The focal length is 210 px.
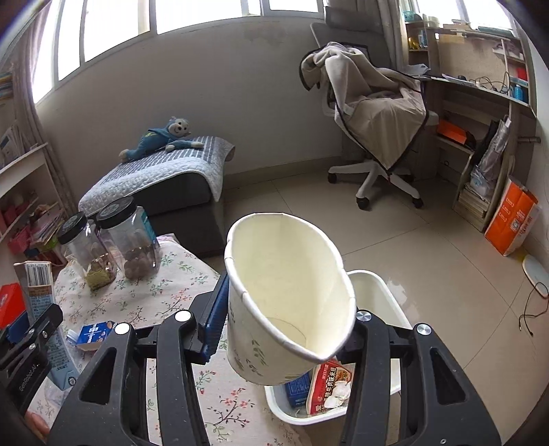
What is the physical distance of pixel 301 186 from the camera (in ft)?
3.96

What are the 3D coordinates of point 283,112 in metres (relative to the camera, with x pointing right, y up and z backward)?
(0.049, 0.656, -1.120)

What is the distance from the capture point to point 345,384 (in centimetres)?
31.9

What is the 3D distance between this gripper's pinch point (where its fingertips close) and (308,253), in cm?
3.6

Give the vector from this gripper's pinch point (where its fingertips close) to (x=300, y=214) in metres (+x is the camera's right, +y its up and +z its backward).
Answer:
(0.117, 0.080, -0.849)

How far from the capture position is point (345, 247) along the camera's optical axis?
2.540 feet

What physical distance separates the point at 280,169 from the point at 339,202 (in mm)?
468

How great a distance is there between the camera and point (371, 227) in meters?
0.85

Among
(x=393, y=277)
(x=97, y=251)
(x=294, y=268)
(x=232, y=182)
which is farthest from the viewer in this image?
(x=232, y=182)

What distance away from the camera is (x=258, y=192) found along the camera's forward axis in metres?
1.20

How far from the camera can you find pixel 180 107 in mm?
948

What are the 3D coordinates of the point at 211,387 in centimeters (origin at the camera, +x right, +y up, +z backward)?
(-8.4, -21.6, -21.1)

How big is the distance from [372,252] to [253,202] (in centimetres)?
65.3

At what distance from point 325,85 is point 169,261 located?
1.07 metres

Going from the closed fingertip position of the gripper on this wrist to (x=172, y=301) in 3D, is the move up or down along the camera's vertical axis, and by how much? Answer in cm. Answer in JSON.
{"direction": "down", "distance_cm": 10.3}

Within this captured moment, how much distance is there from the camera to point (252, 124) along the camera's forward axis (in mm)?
1117

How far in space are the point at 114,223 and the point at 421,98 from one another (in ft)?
3.92

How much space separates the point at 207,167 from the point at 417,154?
1.23 metres

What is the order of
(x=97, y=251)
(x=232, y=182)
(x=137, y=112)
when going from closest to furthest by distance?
(x=97, y=251)
(x=137, y=112)
(x=232, y=182)

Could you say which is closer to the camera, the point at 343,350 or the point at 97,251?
the point at 343,350

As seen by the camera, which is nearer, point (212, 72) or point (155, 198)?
point (155, 198)

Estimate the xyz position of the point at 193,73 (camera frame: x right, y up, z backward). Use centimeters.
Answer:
(-43.6, 80.5, -86.1)

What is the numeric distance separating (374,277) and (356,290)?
0.04 m

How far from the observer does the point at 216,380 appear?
0.22 m

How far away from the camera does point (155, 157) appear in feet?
2.37

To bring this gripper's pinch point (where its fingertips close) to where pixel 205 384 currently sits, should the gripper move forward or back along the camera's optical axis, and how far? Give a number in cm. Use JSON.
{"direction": "forward", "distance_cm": 8.5}

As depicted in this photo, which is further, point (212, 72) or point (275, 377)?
point (212, 72)
